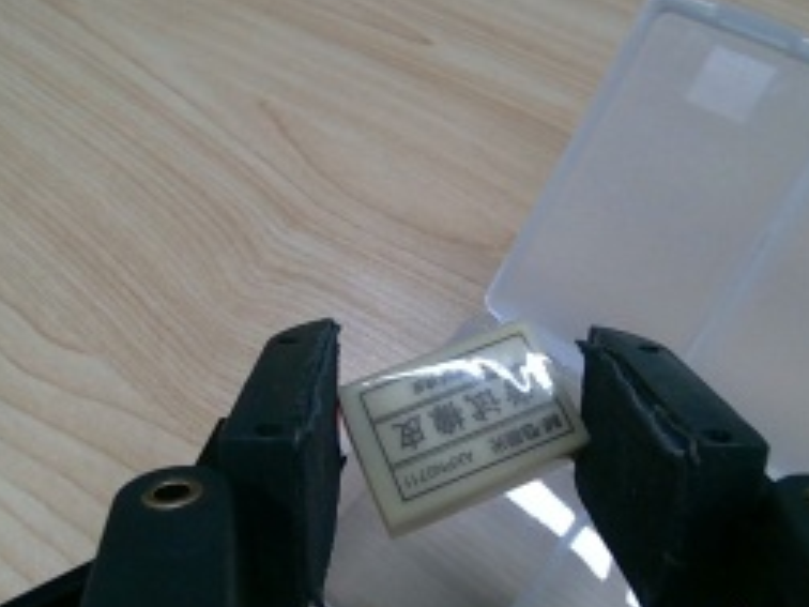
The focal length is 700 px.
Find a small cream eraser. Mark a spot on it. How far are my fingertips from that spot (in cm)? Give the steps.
Where the fingertips would meet: pixel (458, 400), depth ~ 11.2 cm
Small cream eraser: pixel (447, 457), depth ~ 9.6 cm
Ahead = object depth - fingertip depth = 9.6 - 11.2 = -1.6 cm
Right of the fingertips ~ -0.3 cm
Down from the fingertips ~ 0.7 cm
Straight-line distance = sqrt(ahead**2 + right**2 + down**2) = sqrt((-1.6)**2 + (-0.3)**2 + 0.7**2) = 1.8 cm
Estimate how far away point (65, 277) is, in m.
0.188
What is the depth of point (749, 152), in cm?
13.0
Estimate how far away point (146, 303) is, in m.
0.182
